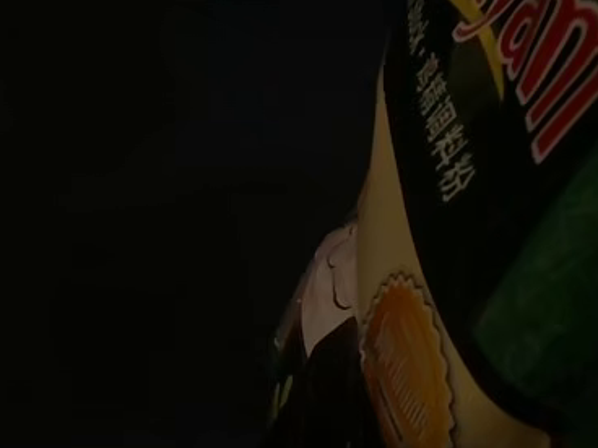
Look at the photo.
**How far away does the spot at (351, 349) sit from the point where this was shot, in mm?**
around 87 mm

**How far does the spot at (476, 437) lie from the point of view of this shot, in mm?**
around 65 mm

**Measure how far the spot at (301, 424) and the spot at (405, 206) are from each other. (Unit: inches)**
around 1.1 in

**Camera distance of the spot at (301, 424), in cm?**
around 7.4 cm

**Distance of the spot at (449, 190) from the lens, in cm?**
around 7.3 cm

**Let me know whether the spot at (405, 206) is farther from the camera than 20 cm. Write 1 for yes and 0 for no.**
0

